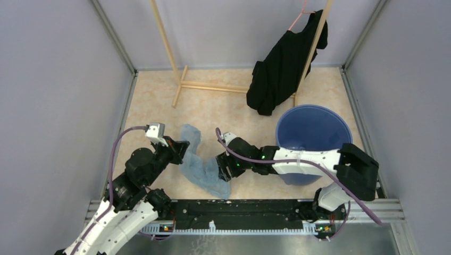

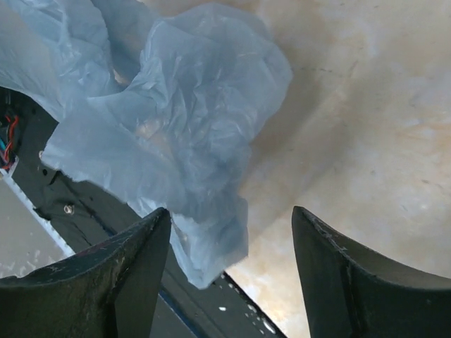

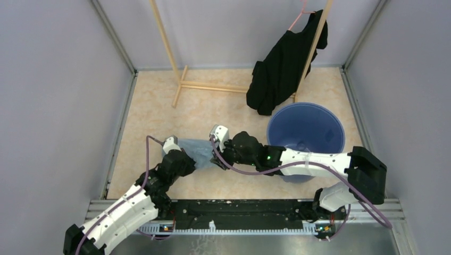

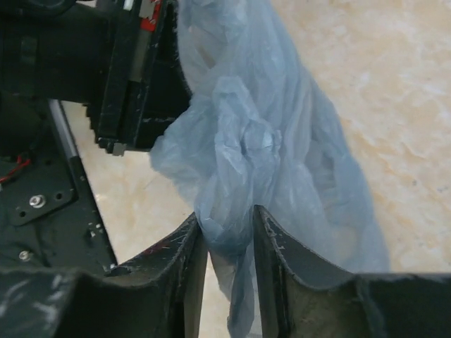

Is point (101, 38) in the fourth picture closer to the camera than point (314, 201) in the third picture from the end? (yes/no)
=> yes
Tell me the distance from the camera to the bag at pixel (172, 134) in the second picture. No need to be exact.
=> 152 mm
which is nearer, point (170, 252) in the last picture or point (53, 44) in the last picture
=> point (170, 252) in the last picture
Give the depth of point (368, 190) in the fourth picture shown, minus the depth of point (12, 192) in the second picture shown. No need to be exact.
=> -46 mm
